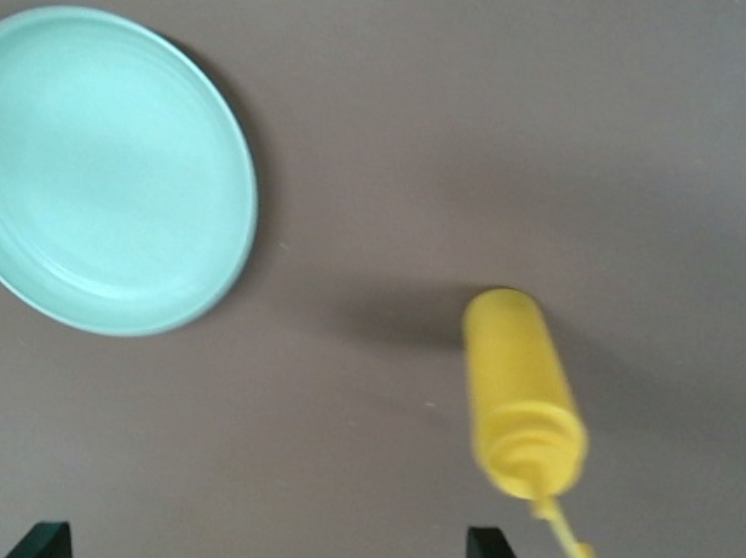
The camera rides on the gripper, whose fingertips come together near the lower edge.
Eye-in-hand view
Q1. If the gripper moves 9.8 inches in the direction it points, is it still short of the mustard bottle, or not?
A1. no

Q2. Test item: indicate whether the mustard bottle is located left or right of the gripper.
A2. right

